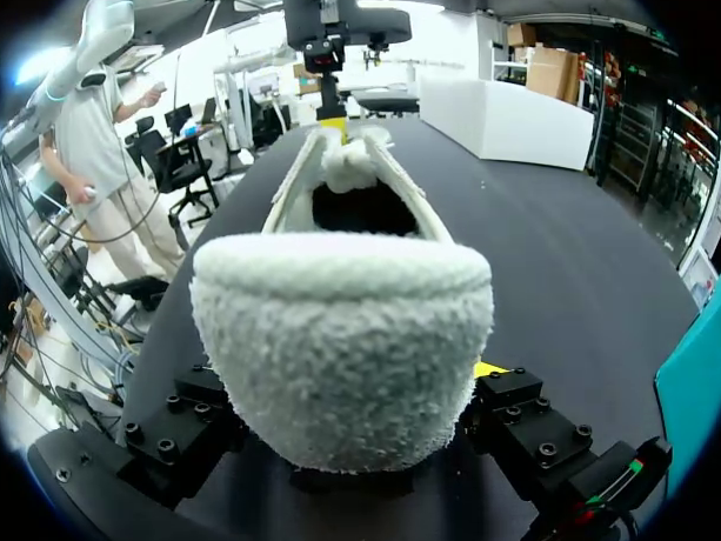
Which is closer to where the photo was taken from, the spot at pixel [565, 178] or the spot at pixel [425, 211]? Answer: The spot at pixel [425, 211] is closer to the camera.
The spot at pixel [425, 211] from the spot at pixel [248, 192], distance, in millimetres? Answer: It's about 295 millimetres.
I want to know how far the spot at pixel [237, 118] is from the camera. (in millimetres) Answer: Roughly 1613 millimetres from the viewpoint.
